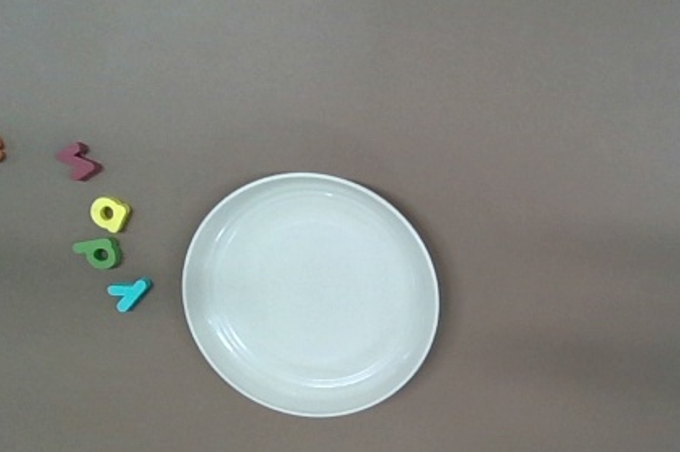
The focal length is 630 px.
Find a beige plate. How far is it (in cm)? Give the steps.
Location: (309, 294)
Edge pixels: (219, 203), (403, 387)
Size in the image = √((403 − 219)² + (387 − 203)²) = 260 px
True size ≈ 20.4 cm
Depth = focal length × true size / size in the image = 630 × 20.4 / 260 = 49.4 cm
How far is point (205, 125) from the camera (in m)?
0.47
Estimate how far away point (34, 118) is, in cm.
47.2
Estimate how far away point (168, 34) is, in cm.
45.2
